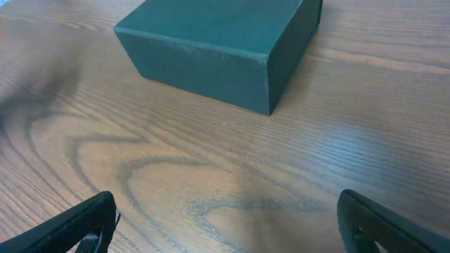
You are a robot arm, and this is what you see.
the box at (218, 48) offset from gripper (L/R) - 0.005 meters left.
vertical end effector jog to the box at (218, 48) in wrist frame - 0.049 meters up.
the box at (218, 48) depth (from camera) - 0.211 meters.
